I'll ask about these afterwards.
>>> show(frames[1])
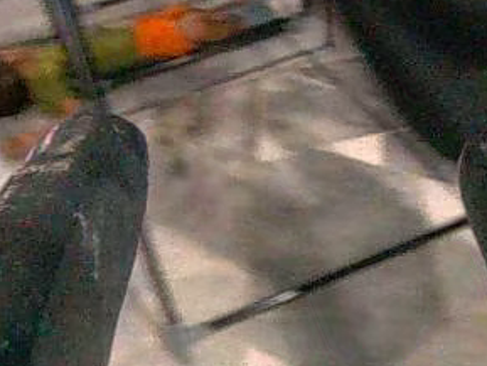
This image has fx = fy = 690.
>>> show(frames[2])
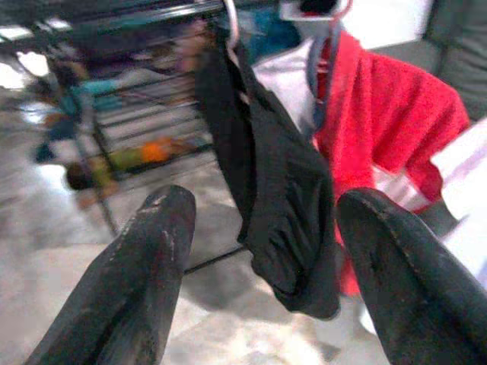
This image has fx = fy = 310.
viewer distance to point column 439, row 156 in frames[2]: 18.4in
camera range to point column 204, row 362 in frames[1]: 37.8in
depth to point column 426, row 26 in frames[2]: 40.2in
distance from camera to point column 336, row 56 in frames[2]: 17.8in
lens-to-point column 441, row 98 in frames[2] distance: 16.9in
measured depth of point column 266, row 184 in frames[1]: 46.9in
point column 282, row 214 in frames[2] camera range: 17.5in
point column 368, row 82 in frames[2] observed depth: 17.6in
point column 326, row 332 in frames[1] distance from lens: 37.9in
